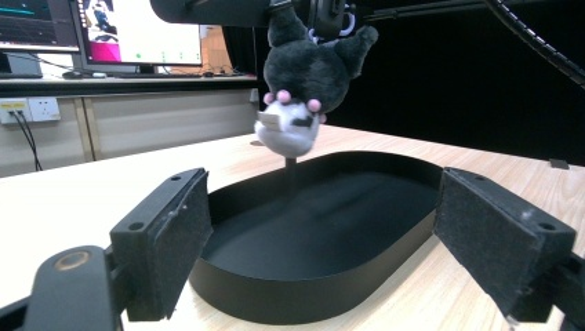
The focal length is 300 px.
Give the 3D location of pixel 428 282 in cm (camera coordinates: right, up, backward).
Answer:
(9.2, -7.8, -19.8)

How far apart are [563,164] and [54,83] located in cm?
143.8

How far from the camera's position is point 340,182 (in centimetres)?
36.7

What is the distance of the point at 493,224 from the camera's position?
0.234ft

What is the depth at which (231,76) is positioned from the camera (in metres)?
1.578

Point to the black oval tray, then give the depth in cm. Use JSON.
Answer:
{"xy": [276, 304], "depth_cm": 15.9}

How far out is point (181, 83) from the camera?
4.310ft

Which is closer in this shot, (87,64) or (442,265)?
(442,265)

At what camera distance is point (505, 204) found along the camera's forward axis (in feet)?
0.231

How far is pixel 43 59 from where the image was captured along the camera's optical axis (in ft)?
4.602

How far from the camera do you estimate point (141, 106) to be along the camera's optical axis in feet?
4.382

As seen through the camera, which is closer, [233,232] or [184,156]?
[233,232]

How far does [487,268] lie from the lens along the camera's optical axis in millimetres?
73

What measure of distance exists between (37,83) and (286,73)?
1192 mm

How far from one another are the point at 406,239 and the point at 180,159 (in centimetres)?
37.0

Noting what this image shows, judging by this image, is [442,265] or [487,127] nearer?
[442,265]

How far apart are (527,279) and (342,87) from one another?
0.717 feet

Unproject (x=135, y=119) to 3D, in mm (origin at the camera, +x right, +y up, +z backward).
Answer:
(-699, 206, -1338)
